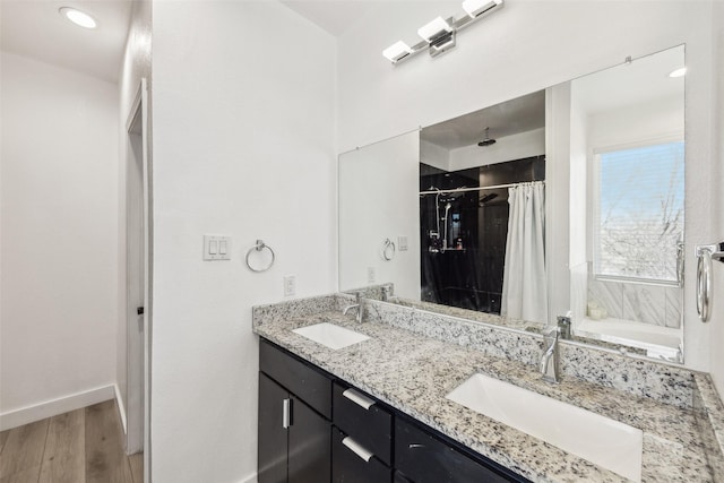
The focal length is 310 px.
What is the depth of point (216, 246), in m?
1.503
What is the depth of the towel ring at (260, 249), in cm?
165.6
